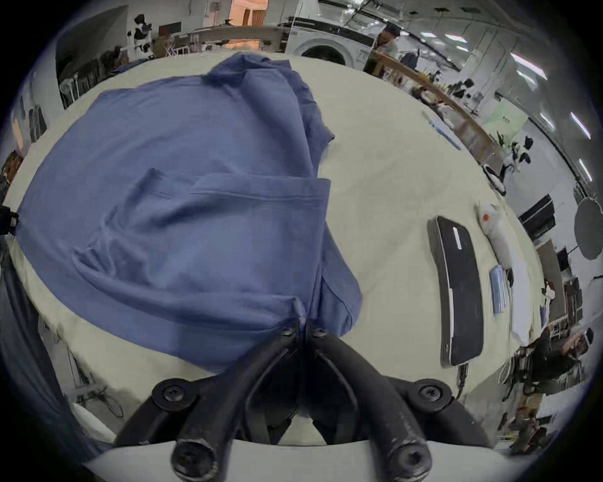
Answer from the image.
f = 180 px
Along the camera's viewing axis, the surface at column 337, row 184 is 16.3 cm out.
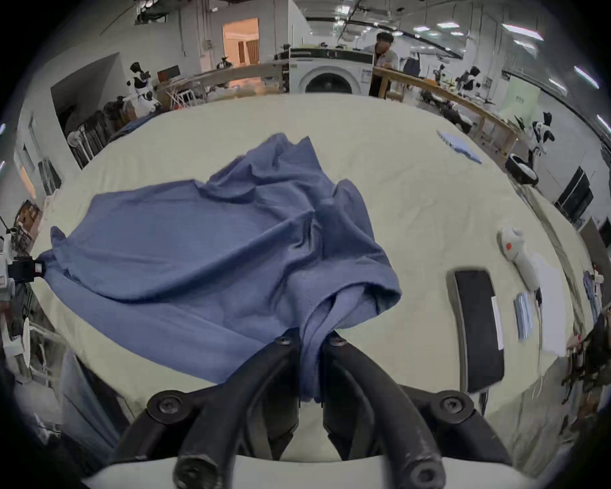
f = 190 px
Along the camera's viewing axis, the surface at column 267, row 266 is 16.6 cm out.
